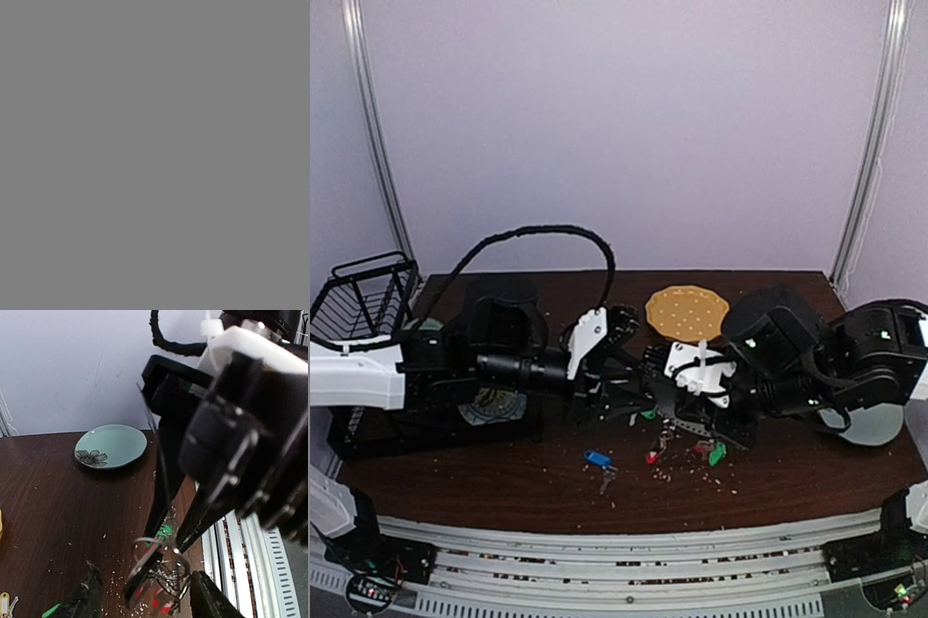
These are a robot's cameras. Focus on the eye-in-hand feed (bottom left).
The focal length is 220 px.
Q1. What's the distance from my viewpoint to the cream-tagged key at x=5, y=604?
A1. That's 27.5 cm.

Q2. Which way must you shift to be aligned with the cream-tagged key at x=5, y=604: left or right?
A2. That's left.

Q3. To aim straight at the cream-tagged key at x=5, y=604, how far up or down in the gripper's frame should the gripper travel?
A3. It's 24.3 cm down.

